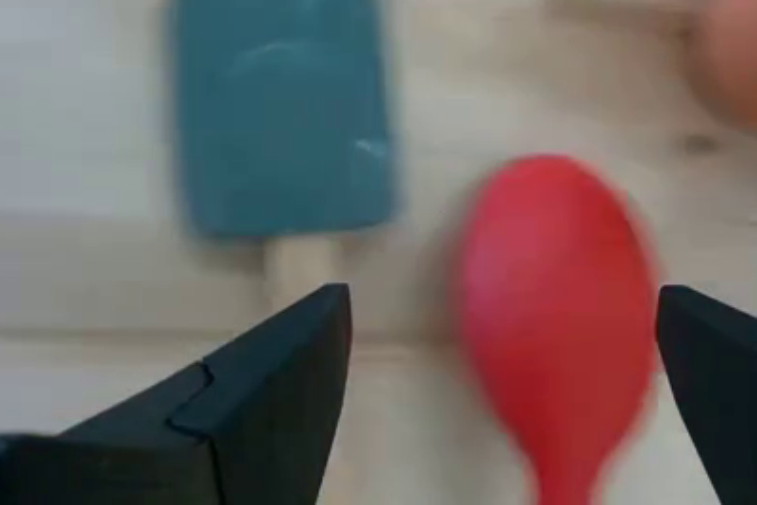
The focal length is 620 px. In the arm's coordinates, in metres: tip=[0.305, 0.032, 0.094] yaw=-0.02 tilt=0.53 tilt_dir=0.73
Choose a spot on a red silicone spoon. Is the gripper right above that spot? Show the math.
Red silicone spoon: at (556, 280)
Where the gripper would land: (373, 267)
Offset right in the picture ~ 0.044 m
Offset up in the picture ~ -0.002 m
Picture right, in the arm's axes = (cos(yaw), sin(yaw)) = (cos(-0.02), sin(-0.02)) = (1.000, -0.020)
Picture up, in the arm's axes = (-sin(yaw), cos(yaw)) = (0.020, 1.000)
Move = offset right * picture right + offset up * picture up = 0.044 * (1.000, -0.020) + (-0.002) * (0.020, 1.000) = (0.044, -0.003) m
New position = tip + move = (0.305, 0.032) + (0.044, -0.003) = (0.349, 0.029) m
Distance to move = sqrt(0.044**2 + (-0.003)**2) = 0.044 m
Lined up (within 0.02 m)? 0.044 >= 0.02, so no
